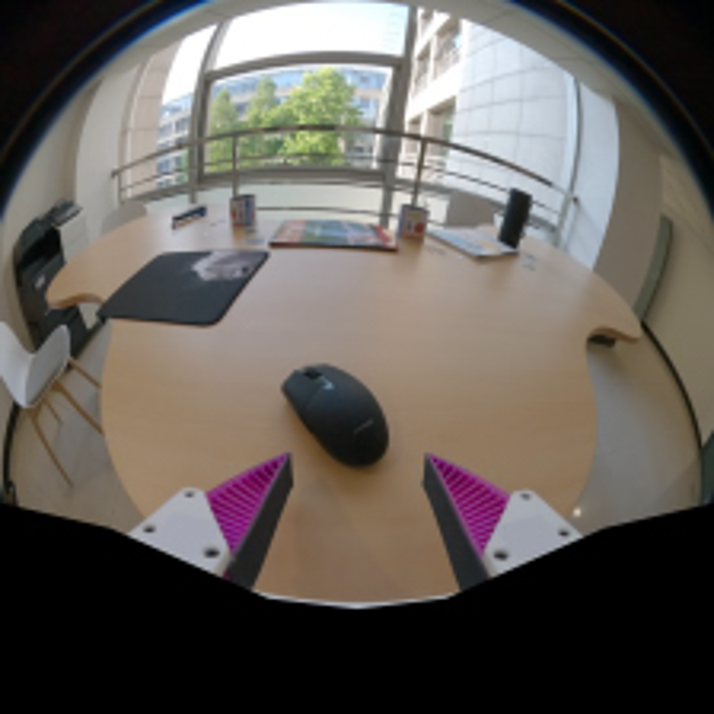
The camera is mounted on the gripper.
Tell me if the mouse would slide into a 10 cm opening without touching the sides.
yes
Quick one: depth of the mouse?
about 21.0 cm
